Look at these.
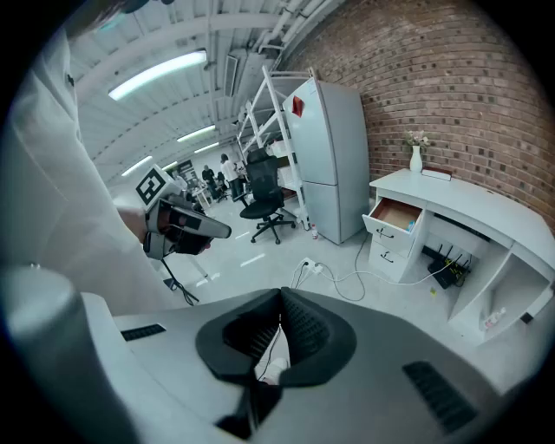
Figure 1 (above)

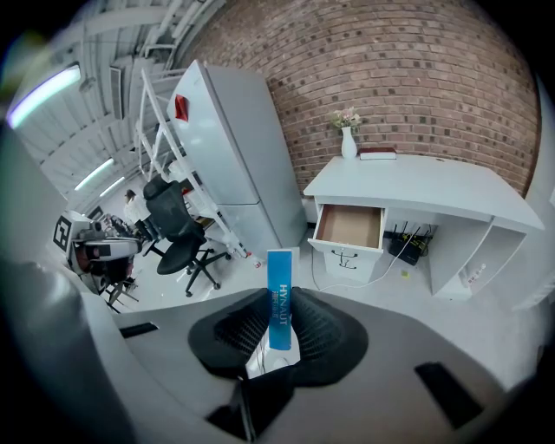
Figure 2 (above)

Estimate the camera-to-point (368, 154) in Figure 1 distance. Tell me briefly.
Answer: It's 115 cm away.
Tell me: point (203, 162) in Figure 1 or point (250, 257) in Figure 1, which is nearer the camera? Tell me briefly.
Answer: Closer: point (250, 257) in Figure 1
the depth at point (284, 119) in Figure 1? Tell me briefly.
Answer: Around 132 cm.
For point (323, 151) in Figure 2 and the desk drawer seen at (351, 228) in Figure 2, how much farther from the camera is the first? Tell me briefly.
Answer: Point (323, 151) in Figure 2 is farther by 33 cm.
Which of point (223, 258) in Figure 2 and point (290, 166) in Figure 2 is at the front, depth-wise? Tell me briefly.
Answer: Looks like point (290, 166) in Figure 2.
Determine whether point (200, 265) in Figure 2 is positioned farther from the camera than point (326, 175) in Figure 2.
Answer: yes
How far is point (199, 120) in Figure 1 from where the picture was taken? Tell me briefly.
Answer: It's roughly 311 cm from the lens.
